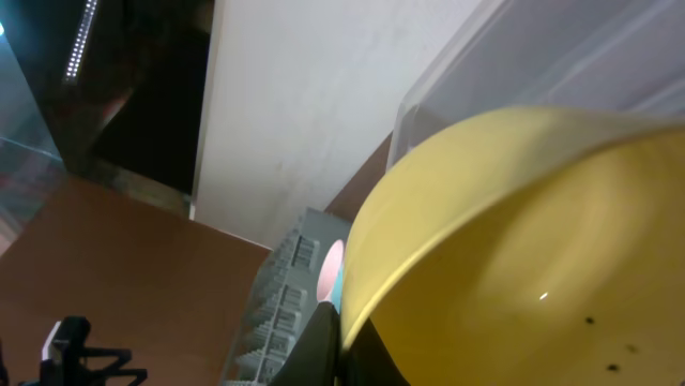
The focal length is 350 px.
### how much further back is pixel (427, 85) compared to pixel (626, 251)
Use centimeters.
20.7cm.

